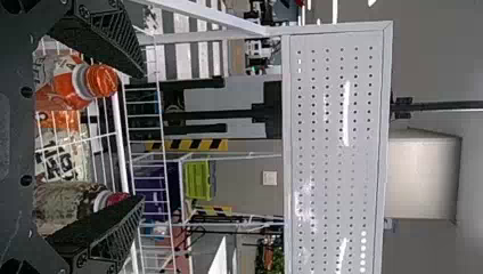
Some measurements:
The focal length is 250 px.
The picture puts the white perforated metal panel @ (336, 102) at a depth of 17.6 inches.
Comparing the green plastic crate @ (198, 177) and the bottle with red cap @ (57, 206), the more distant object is the green plastic crate.
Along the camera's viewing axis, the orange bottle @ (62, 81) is 10.4 inches out.
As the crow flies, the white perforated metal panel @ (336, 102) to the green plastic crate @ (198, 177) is 63.6 inches.
